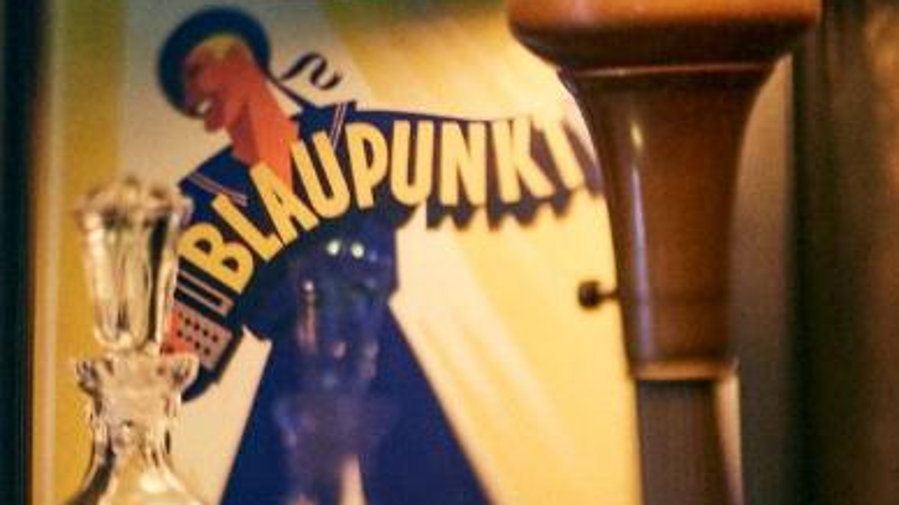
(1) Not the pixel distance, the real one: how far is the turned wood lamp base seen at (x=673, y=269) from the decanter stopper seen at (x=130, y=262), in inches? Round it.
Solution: 8
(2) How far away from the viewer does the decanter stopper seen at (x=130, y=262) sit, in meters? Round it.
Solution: 1.54
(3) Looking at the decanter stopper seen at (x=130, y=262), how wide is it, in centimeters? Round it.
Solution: 3
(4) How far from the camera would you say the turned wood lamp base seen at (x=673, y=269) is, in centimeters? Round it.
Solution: 148
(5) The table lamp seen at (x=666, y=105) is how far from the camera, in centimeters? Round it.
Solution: 148
